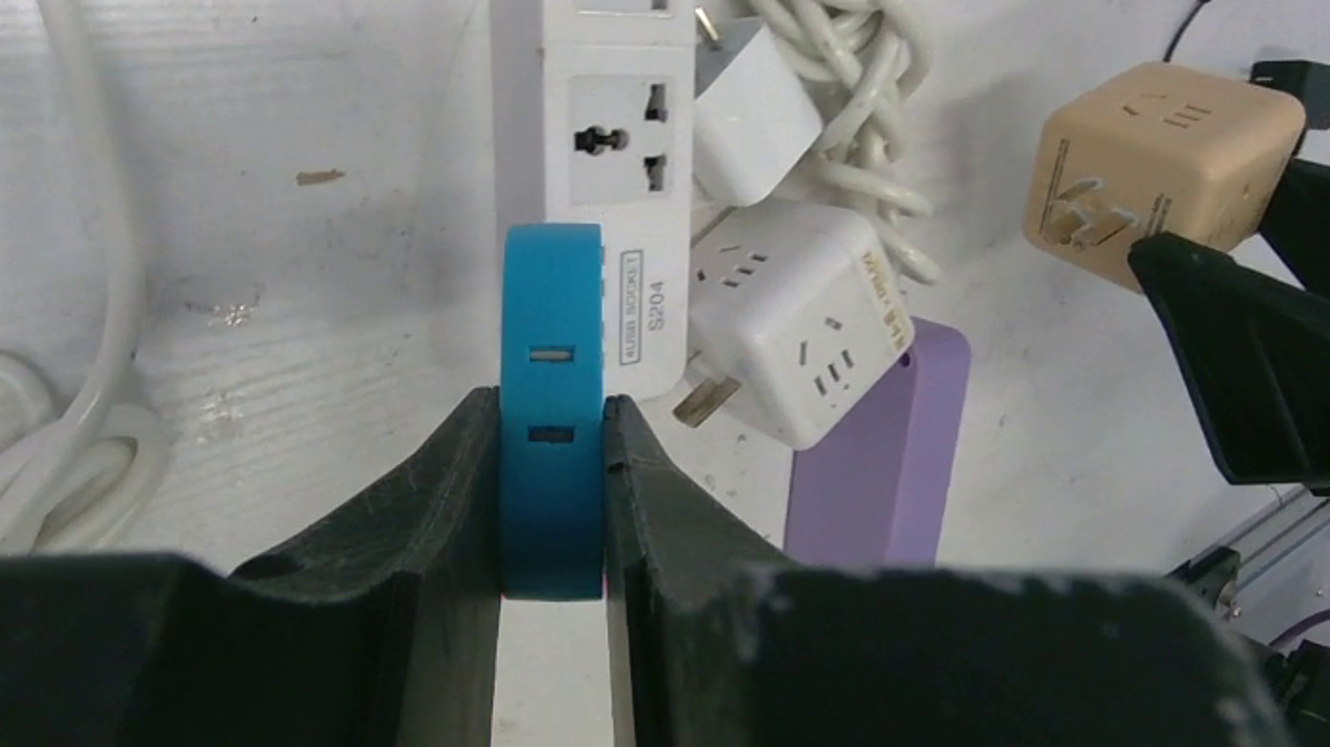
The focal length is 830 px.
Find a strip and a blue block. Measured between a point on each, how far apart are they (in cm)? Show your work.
Strip: pixel (597, 35), depth ≈ 21.7 cm
Blue block: pixel (551, 342), depth ≈ 13.0 cm
Gap across the image ≈ 7.8 cm
Depth gap = 21.7 - 13.0 = 8.7 cm
Straight-line distance = sqrt(gap across the image^2 + depth gap^2) = sqrt(7.8^2 + 8.7^2) = 11.7 cm
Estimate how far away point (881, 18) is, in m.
0.258
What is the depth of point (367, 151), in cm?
22.4
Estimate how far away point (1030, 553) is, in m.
0.453
